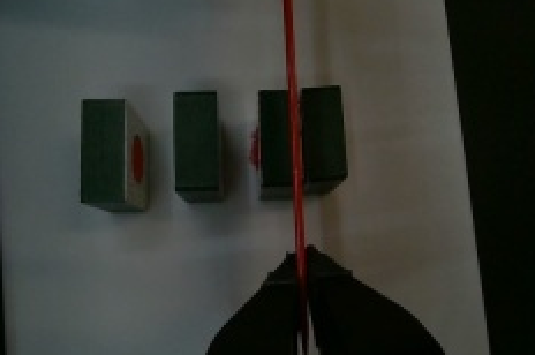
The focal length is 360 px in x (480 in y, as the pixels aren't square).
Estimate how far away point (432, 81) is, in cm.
21.4
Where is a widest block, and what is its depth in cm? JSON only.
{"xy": [116, 157], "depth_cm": 16.4}
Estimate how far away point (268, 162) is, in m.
0.167
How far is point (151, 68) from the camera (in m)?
0.204
